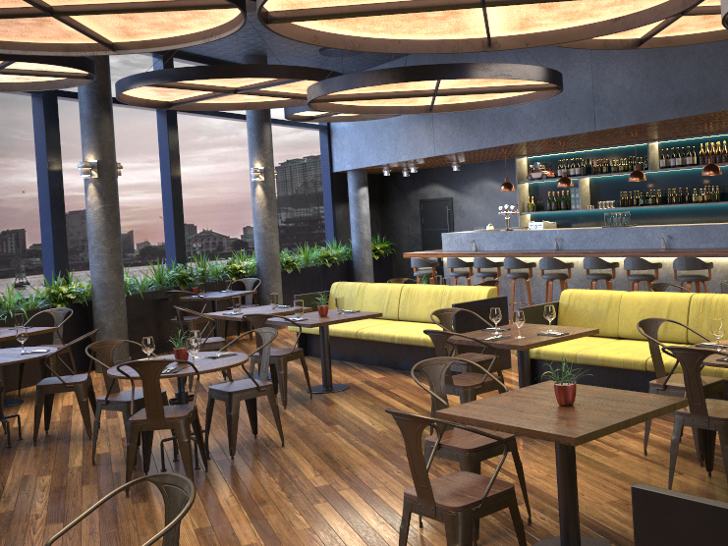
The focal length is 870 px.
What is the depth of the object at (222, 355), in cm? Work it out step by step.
Endpoints: (205, 357), (238, 353)
True size ≈ 25.9 cm
Size in the image = √((238 − 205)² + (357 − 353)²) = 33 px
Depth = focal length × true size ÷ size in the image = 870 × 25.9 ÷ 33 = 682.8 cm
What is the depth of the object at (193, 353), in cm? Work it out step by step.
Endpoints: (197, 336), (192, 365)
True size ≈ 21.6 cm
Size in the image = √((197 − 192)² + (365 − 336)²) = 29 px
Depth = focal length × true size ÷ size in the image = 870 × 21.6 ÷ 29 = 648.0 cm
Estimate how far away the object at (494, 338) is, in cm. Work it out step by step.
Endpoints: (482, 340), (510, 337)
True size ≈ 22.4 cm
Size in the image = √((510 − 482)² + (340 − 337)²) = 28 px
Depth = focal length × true size ÷ size in the image = 870 × 22.4 ÷ 28 = 696.0 cm
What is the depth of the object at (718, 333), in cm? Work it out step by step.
Endpoints: (714, 318), (723, 349)
True size ≈ 21.0 cm
Size in the image = √((723 − 714)² + (349 − 318)²) = 32 px
Depth = focal length × true size ÷ size in the image = 870 × 21.0 ÷ 32 = 570.9 cm
